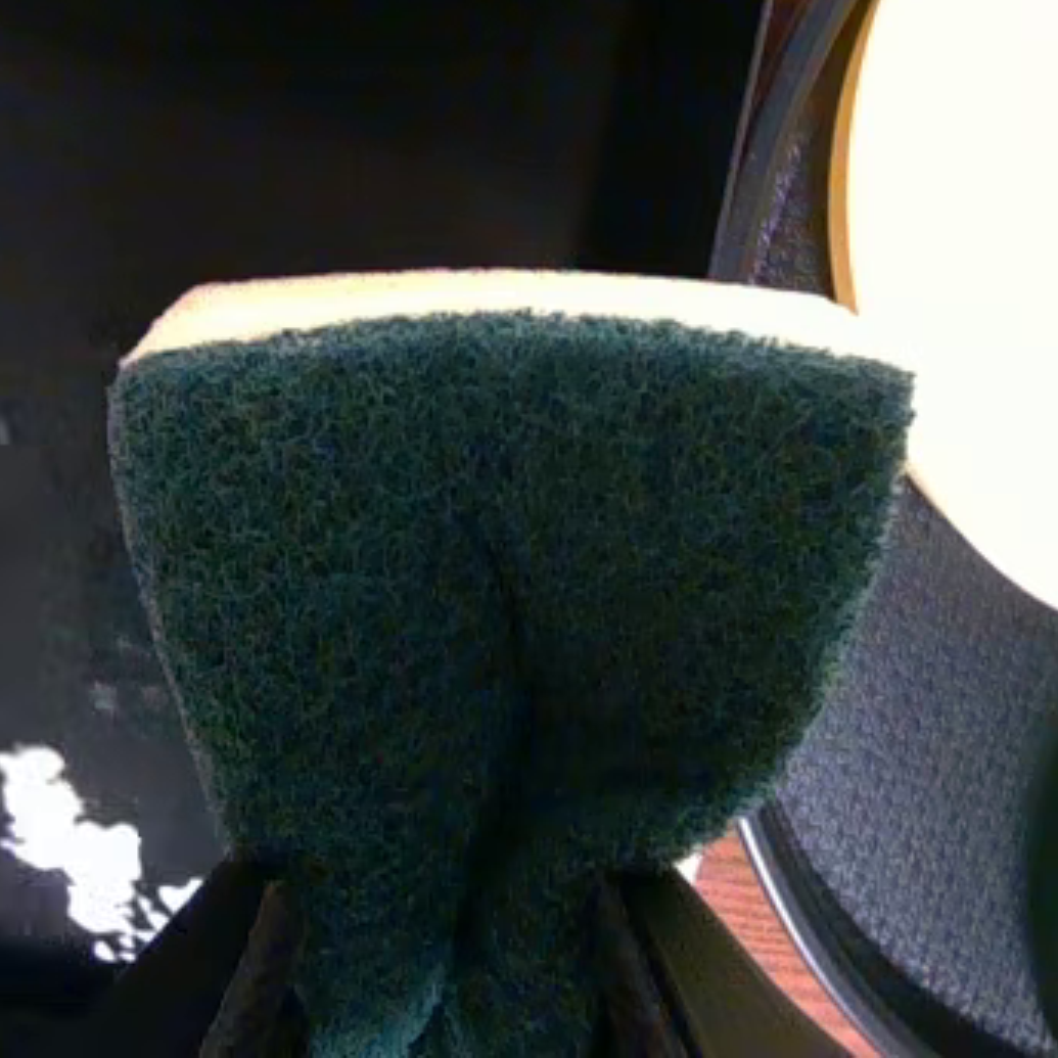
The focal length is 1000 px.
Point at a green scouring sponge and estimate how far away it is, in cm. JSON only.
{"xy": [504, 489], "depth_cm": 7.2}
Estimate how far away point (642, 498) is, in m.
0.071
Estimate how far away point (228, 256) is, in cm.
18.5
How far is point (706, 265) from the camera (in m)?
0.174
